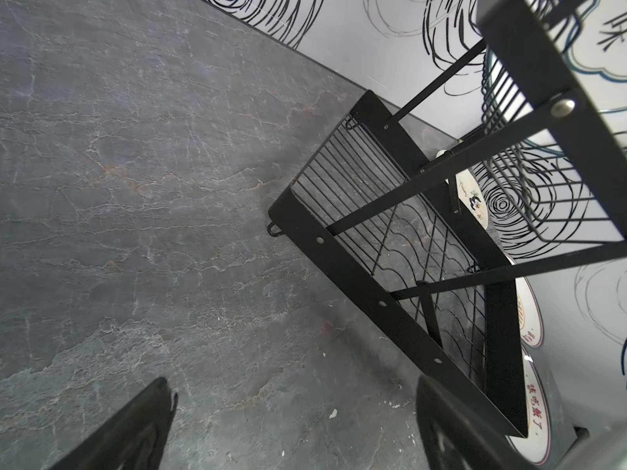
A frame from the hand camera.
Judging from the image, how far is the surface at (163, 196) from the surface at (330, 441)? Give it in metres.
0.280 metres
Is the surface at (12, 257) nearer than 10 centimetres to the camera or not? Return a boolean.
False
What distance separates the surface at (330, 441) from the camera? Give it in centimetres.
Looks like 26.2 centimetres.
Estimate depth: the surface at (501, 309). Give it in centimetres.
Roughly 47.7 centimetres.
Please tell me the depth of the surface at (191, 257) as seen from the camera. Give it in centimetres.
It's 24.2 centimetres away.
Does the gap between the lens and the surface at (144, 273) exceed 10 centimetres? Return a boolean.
True
